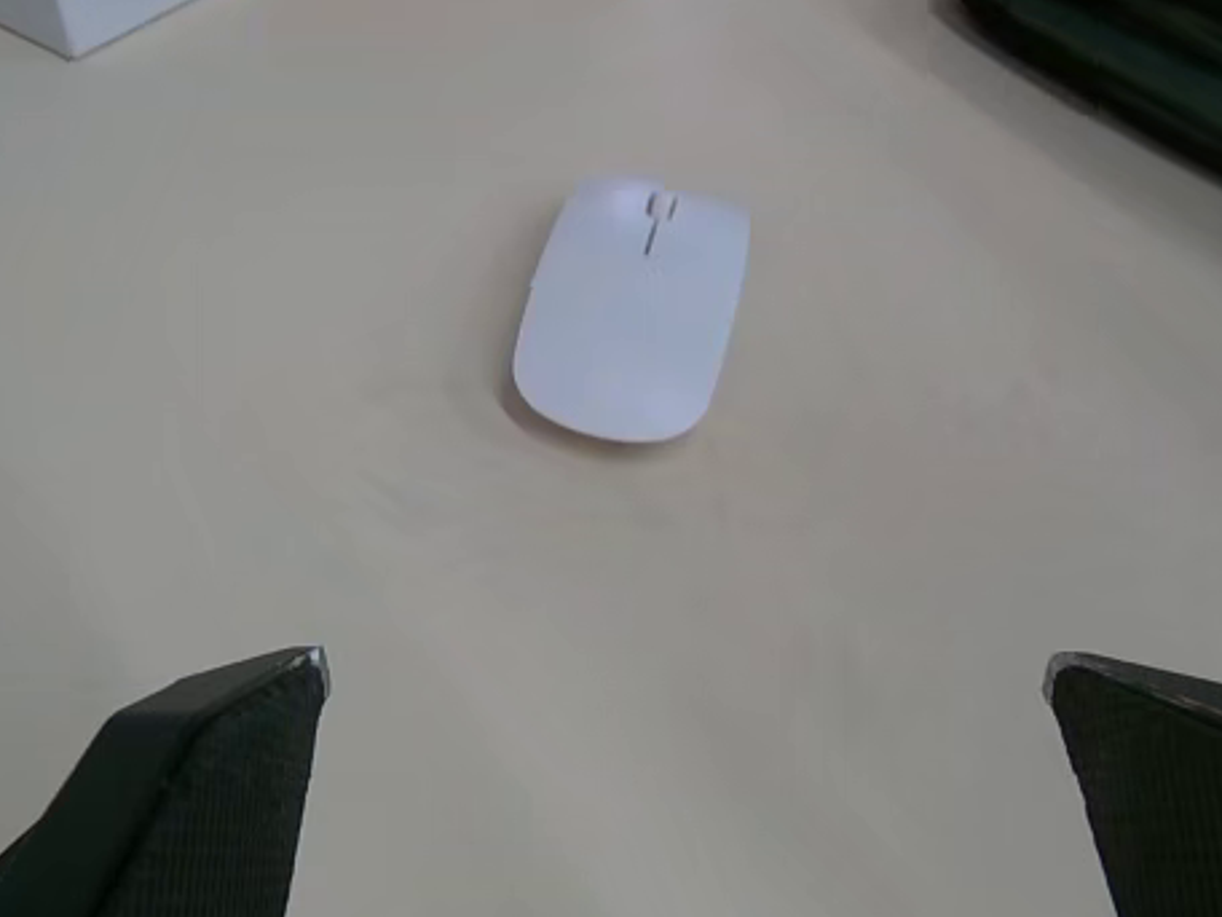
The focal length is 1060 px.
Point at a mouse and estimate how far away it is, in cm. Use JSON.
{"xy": [636, 307], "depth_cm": 28.7}
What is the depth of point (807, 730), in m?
0.20
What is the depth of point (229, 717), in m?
0.08
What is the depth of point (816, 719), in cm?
20.8
